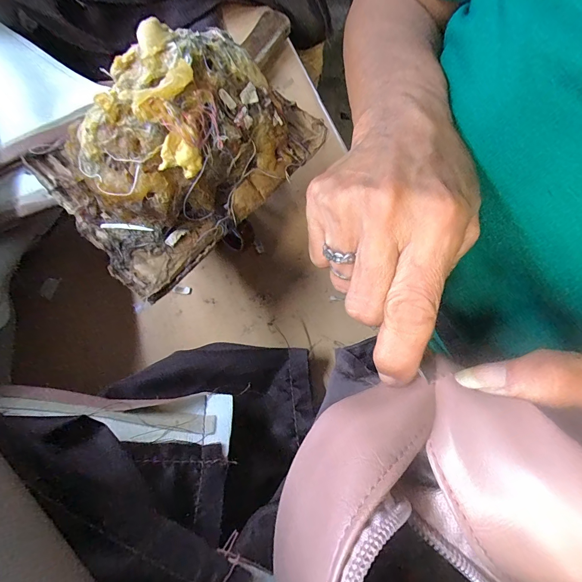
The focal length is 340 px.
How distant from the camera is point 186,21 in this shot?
13.89 inches

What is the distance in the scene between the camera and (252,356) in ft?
0.734

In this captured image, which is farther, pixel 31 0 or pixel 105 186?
pixel 31 0

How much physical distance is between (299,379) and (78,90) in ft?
0.922

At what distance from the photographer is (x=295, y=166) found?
0.710 ft

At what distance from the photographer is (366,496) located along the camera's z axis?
0.097 meters

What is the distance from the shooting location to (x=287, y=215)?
0.936 feet

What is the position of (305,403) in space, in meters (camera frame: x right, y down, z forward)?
(0.009, 0.073, 0.219)

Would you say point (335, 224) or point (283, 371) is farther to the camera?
point (283, 371)

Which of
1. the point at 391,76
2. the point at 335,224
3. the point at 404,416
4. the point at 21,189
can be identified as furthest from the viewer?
the point at 21,189

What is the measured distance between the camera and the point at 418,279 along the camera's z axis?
4.83 inches

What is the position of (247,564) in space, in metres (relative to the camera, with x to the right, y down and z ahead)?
(-0.016, 0.104, 0.128)

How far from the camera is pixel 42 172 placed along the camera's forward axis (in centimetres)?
18.9

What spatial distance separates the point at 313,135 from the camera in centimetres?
22.9

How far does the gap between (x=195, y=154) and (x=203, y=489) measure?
158 mm

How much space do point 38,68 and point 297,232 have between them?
0.238 meters

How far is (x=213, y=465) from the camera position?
162 mm

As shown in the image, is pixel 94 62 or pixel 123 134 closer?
pixel 123 134

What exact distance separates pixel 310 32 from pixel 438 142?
432 mm

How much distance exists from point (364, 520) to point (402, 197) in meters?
0.104

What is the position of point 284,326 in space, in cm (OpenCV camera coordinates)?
(-0.5, 2.6, 25.1)

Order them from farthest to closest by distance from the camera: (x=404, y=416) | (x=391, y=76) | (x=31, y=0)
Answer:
(x=31, y=0) > (x=391, y=76) > (x=404, y=416)

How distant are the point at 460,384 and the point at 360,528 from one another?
0.063m
